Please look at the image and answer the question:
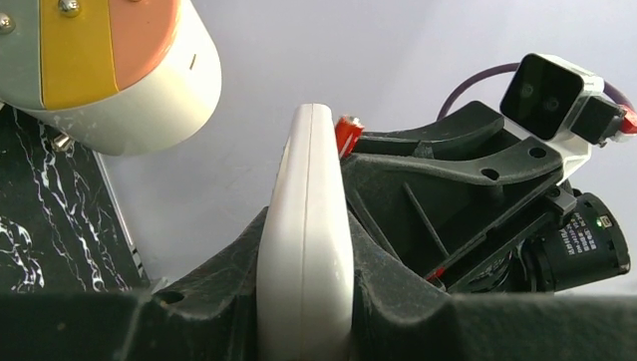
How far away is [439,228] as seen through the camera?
21.5 cm

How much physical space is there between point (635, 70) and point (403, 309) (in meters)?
0.870

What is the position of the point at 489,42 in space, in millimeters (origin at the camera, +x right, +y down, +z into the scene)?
(290, -234, 720)

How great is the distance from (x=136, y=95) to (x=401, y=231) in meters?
0.368

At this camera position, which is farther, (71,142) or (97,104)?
(71,142)

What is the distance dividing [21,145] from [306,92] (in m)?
0.429

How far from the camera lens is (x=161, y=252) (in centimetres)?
82.6

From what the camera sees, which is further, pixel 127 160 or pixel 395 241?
pixel 127 160

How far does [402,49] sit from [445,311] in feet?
2.420

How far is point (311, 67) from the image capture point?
738mm

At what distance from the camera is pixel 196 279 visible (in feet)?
0.278

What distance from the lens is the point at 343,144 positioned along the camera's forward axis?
0.577 ft

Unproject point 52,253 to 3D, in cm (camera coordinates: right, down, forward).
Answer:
(-33.9, 9.3, 54.4)

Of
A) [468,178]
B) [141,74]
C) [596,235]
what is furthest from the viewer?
[141,74]

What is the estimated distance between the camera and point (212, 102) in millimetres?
591

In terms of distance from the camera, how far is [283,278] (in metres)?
0.075

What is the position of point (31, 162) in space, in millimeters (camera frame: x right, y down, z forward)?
(-370, -24, 545)

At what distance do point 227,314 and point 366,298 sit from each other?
0.078 ft

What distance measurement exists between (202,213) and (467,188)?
0.666 metres

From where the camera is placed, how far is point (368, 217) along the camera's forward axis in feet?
0.597

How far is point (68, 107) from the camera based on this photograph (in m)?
0.444

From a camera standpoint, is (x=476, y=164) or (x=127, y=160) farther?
(x=127, y=160)

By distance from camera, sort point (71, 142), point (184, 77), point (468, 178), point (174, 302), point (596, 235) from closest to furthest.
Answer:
point (174, 302) → point (468, 178) → point (596, 235) → point (184, 77) → point (71, 142)
